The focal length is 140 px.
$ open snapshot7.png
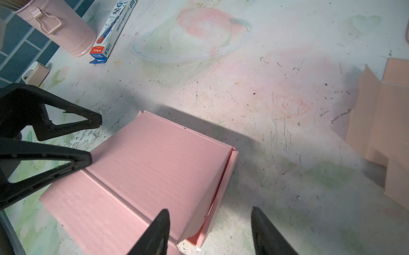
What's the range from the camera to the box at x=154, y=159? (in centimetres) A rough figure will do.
16 centimetres
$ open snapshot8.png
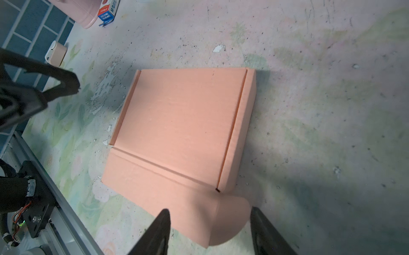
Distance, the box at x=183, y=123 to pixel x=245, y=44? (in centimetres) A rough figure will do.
13 centimetres
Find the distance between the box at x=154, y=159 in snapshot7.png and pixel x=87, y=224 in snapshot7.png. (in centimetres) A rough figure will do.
7 centimetres
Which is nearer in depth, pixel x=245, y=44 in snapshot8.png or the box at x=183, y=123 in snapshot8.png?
the box at x=183, y=123 in snapshot8.png
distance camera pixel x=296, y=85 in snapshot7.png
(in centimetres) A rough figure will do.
21 centimetres
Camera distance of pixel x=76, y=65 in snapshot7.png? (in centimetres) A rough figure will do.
39 centimetres
